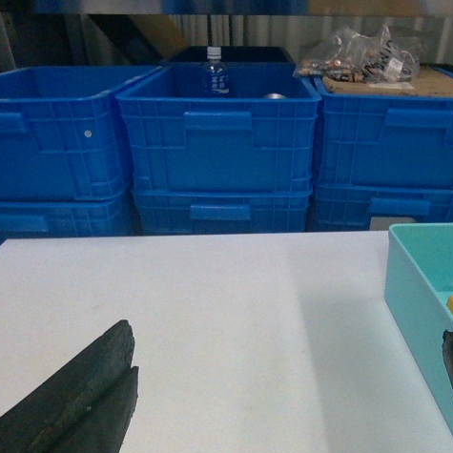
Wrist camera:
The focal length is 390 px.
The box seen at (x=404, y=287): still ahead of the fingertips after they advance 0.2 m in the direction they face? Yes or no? Yes.
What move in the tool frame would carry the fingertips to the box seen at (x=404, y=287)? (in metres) Right by 0.147 m, then down by 0.187 m, then forward by 0.256 m.
